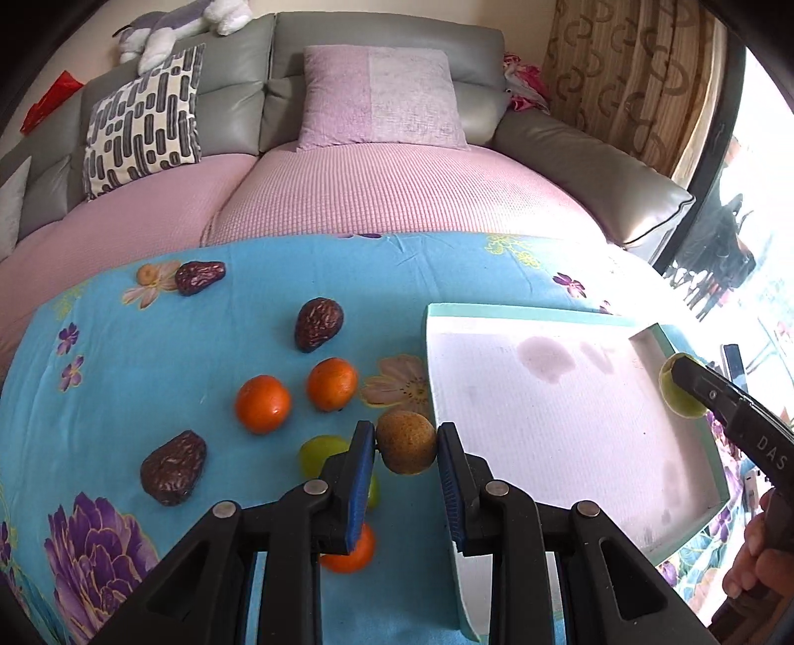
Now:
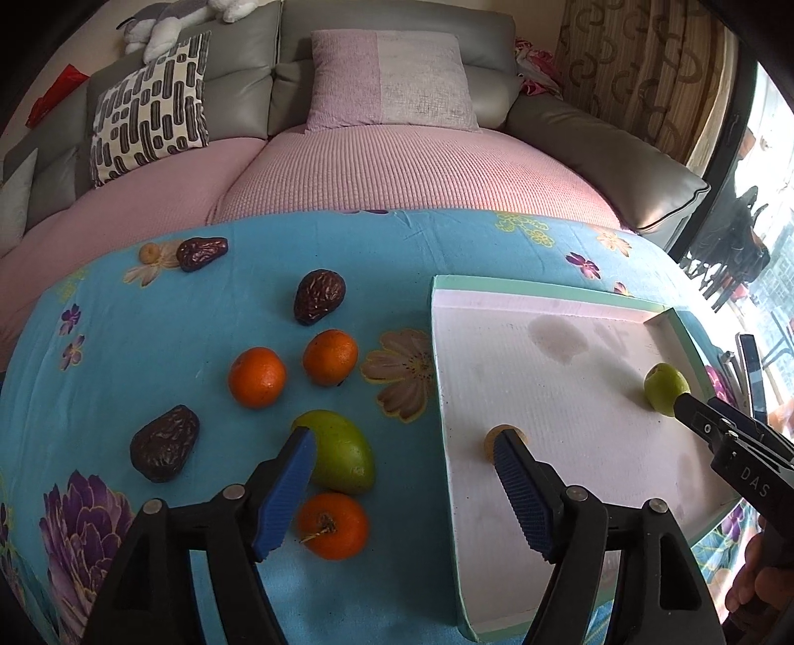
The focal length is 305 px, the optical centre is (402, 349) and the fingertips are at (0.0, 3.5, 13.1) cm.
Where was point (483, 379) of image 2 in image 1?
[476, 400]
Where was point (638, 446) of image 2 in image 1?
[625, 457]
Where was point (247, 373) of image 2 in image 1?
[254, 400]
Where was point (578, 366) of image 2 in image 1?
[566, 384]
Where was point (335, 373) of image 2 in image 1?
[337, 399]
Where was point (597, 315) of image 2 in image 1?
[583, 334]
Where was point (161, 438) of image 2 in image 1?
[171, 463]
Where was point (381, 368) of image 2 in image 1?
[380, 393]
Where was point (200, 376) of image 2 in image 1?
[205, 401]
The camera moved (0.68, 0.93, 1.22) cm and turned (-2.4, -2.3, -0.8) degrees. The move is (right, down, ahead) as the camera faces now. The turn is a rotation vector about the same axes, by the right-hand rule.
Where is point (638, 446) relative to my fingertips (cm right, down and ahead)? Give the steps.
Match in image 1: (625, 457)
Lens distortion: too large to triangulate
Estimated depth ≈ 17.7 cm
Right of the camera ≈ 18.6 cm
Down from the camera ≈ 7.6 cm
Offset = (right, down, depth) - fingertips = (18.6, 7.6, 17.7) - (0.0, 3.5, 13.1) = (18.6, 4.1, 4.6) cm
If I closed now, would that point be between the fingertips? no
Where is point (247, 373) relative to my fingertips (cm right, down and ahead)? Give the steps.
Match in image 1: (254, 400)
Lens distortion: small
Without the rotation = (254, 400) rotated by (2.4, 2.3, 0.8) degrees = (269, 384)
Disparity in x = 269 - 247 = 22 px
Pixels from centre = 269 - 402 = -133 px
Depth = (focal length * move right - pixels from centre * move ahead) / disparity = (305 * 0.68 - (-133) * 1.22) / 22 = (207.4 - (-162.26)) / 22 = 369.66 / 22 = 16.8 cm
Right of the camera ≈ -9.4 cm
Down from the camera ≈ 1.4 cm
Offset = (right, down, depth) - fingertips = (-9.4, 1.4, 16.8) - (0.0, 3.5, 13.1) = (-9.4, -2.1, 3.7) cm
If I closed now, would that point be between the fingertips? no
